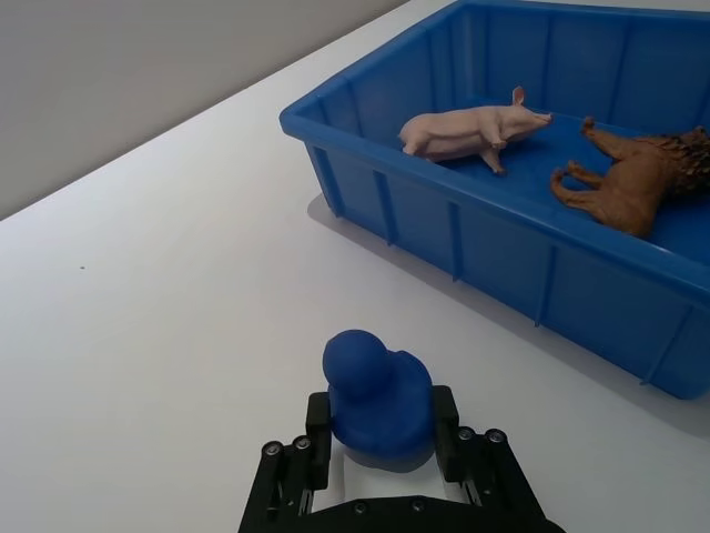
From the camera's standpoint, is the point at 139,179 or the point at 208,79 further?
the point at 208,79

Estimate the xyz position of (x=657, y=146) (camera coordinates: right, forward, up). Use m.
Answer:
(0.148, 0.213, 0.056)

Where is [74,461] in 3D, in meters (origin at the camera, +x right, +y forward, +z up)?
(-0.130, 0.199, -0.092)

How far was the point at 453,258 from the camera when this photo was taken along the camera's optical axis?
0.206 metres

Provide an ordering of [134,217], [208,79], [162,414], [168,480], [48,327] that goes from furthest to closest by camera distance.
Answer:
[208,79] → [134,217] → [48,327] → [162,414] → [168,480]

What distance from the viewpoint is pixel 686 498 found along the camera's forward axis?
0.145 m

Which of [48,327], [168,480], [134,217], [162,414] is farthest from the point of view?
[134,217]

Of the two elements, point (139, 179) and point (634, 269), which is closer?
point (634, 269)

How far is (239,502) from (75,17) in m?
0.384

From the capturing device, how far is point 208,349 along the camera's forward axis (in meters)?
0.228

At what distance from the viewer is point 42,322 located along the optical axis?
267 mm

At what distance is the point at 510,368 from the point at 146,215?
0.898 ft

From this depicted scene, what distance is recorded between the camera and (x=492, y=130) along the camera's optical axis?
0.261 meters

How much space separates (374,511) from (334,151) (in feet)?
0.500

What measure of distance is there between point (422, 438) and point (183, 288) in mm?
170

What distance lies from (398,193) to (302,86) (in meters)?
0.266

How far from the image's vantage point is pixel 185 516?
0.567ft

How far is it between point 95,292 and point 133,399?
96mm

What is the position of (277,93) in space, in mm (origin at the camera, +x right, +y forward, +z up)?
(-77, 426, 162)

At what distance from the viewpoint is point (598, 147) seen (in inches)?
9.04

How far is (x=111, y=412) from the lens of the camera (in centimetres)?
21.3

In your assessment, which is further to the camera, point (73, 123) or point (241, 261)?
point (73, 123)

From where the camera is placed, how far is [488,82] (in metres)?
0.324
